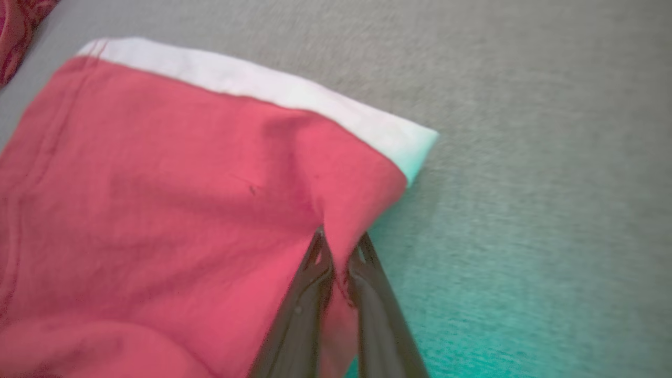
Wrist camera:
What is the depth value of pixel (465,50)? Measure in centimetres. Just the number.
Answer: 11.8
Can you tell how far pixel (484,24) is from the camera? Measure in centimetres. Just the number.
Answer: 12.0
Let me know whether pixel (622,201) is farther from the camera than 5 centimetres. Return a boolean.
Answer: True
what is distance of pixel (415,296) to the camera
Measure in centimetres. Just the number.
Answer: 9.7
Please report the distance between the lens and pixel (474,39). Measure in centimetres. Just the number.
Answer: 11.8
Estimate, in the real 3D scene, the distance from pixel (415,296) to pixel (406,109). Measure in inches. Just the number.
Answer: 3.2
